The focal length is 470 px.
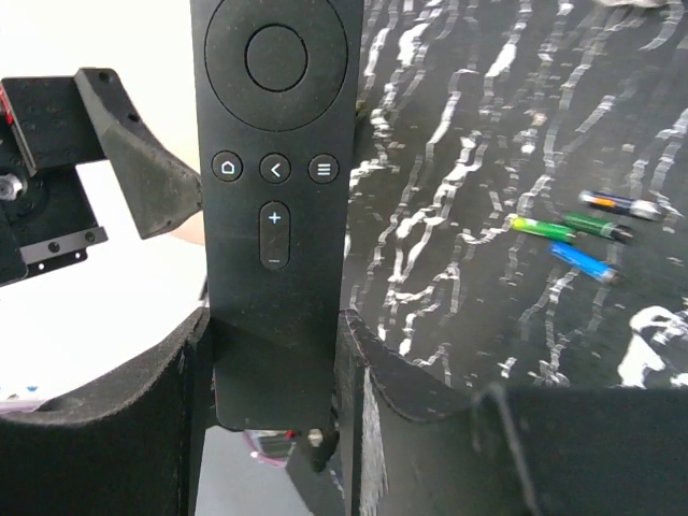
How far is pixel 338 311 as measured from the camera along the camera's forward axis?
5.14 inches

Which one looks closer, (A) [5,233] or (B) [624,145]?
(A) [5,233]

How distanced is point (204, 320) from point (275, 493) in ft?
1.663

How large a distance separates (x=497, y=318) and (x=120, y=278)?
1.911 ft

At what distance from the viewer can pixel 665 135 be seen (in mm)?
296

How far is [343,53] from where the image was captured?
0.105 metres

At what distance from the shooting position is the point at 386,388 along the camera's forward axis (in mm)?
81

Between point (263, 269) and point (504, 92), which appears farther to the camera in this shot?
point (504, 92)

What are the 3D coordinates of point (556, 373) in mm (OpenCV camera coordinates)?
(141, 77, 323)

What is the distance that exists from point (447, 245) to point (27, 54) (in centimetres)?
54.0

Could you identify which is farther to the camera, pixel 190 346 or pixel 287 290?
pixel 287 290

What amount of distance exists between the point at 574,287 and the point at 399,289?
0.159 meters

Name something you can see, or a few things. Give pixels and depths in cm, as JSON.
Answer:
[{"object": "black remote control", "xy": [274, 162], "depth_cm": 11.3}]

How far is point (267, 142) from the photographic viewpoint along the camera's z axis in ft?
0.365

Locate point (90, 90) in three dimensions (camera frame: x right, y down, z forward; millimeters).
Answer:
(-138, -91, 241)

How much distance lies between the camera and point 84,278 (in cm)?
67.7

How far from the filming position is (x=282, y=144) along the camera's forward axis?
11.2 cm

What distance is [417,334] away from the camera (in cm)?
42.1
